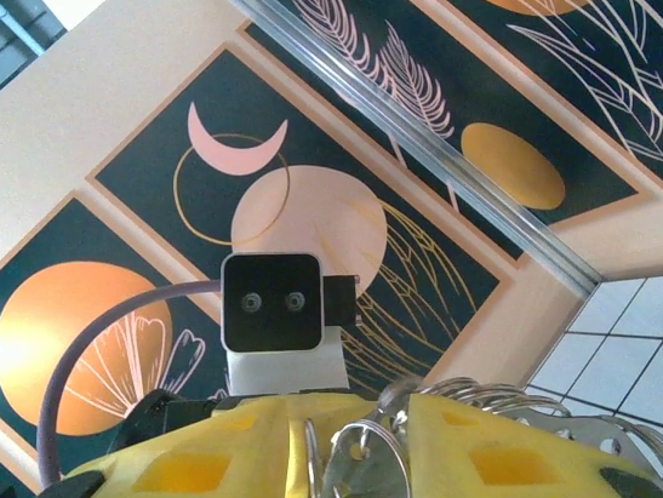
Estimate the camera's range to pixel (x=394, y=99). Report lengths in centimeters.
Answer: About 78.3 cm
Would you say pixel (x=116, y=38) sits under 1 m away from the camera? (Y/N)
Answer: Y
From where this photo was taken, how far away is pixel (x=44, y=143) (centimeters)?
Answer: About 76.6 cm
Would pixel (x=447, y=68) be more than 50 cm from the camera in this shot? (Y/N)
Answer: Y
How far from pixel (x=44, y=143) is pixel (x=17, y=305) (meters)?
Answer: About 0.259 m
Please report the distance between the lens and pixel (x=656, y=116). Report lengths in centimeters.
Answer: About 45.7 cm
